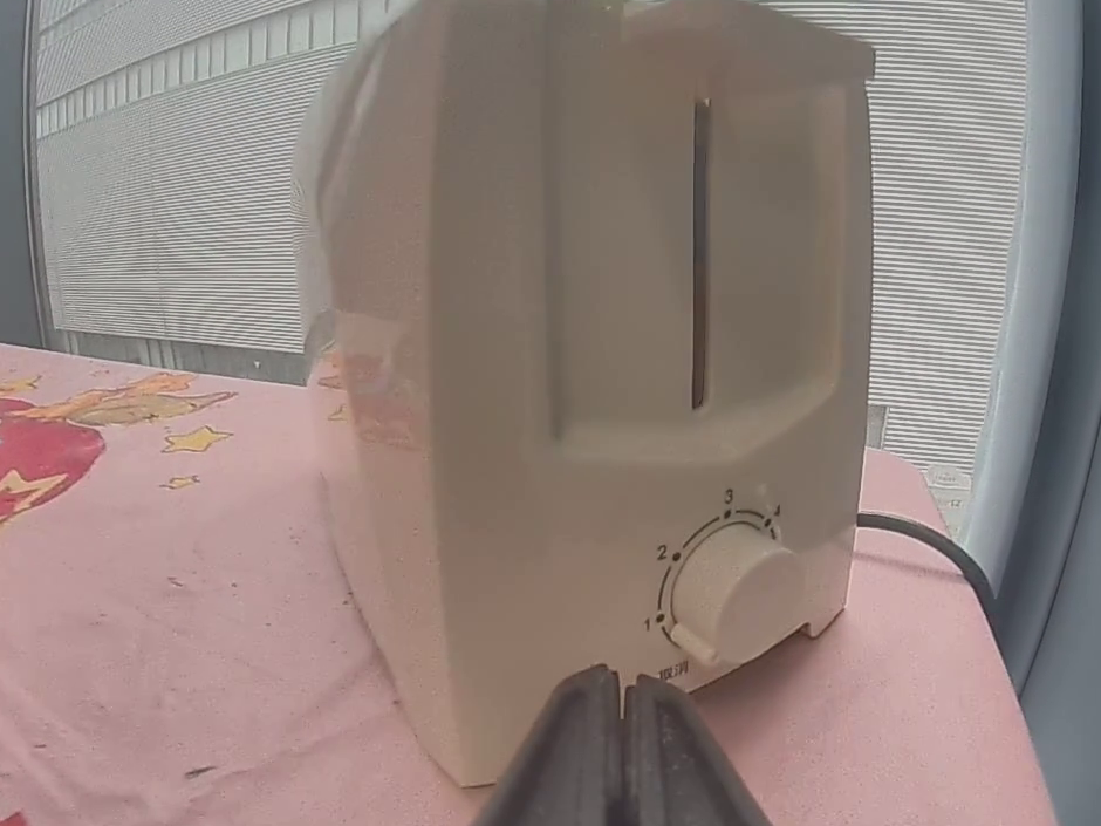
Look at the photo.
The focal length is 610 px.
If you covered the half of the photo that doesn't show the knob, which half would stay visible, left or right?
right

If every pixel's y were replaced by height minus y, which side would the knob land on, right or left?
right

